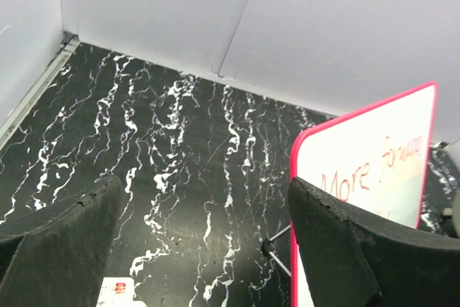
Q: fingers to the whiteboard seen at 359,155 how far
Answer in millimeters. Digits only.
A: 279
